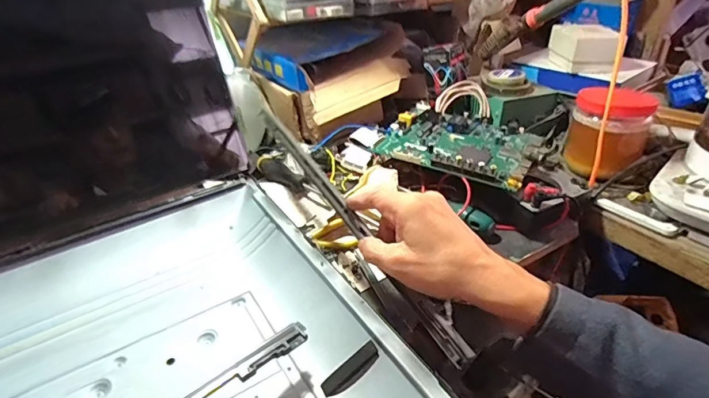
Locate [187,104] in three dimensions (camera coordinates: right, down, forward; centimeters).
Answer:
(-78.0, -44.2, 203.6)

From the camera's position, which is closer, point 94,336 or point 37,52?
point 94,336

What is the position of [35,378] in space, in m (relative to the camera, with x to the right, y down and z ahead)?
(-0.280, 0.157, 0.383)

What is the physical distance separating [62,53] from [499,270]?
6.187 feet

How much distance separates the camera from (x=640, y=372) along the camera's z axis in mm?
311

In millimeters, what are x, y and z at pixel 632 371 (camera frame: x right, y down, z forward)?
(198, 124, 312)

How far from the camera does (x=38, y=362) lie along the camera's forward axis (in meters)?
0.40

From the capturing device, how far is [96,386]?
37.1 centimetres

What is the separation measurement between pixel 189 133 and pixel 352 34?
4.996 ft

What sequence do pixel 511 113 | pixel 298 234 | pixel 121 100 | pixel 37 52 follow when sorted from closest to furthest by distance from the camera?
1. pixel 298 234
2. pixel 511 113
3. pixel 37 52
4. pixel 121 100

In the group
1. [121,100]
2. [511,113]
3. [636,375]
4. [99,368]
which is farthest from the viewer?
[121,100]

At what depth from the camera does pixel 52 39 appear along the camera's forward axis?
1616 mm

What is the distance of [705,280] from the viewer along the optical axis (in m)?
0.46

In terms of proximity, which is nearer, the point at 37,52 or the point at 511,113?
the point at 511,113

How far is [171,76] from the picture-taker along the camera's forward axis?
1974 millimetres

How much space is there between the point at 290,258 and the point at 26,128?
1.55m

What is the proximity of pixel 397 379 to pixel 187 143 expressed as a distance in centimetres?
193.0

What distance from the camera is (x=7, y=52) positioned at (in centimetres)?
149.2

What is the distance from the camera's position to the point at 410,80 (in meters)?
0.76

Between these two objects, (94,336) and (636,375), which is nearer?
(636,375)

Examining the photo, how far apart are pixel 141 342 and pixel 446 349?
279 mm

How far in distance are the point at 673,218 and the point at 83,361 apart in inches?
24.62

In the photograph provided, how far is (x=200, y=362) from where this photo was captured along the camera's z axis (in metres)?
0.39
